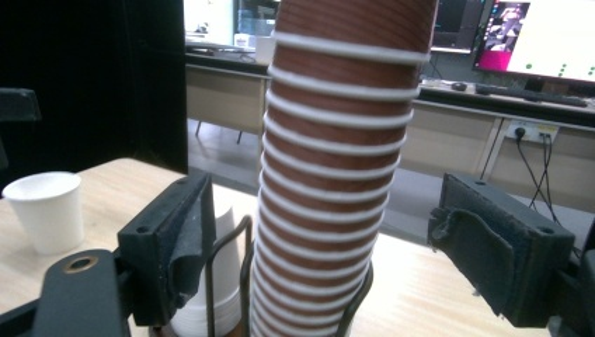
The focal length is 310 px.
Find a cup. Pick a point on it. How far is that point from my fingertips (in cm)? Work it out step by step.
Where the fingertips would meet: pixel (321, 186), depth ≈ 11.2 cm
Cup: pixel (42, 195), depth ≈ 38.3 cm
Ahead = object depth - fingertip depth = 38.3 - 11.2 = 27.1 cm
Right of the fingertips ≈ -33.0 cm
Down from the fingertips ≈ 2.8 cm
Total distance = √(ahead² + right² + down²) = √(27.1² + (-33.0)² + 2.8²) = 42.8 cm
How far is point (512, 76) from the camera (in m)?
1.57
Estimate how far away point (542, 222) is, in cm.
6.9
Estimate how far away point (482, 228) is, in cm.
7.8
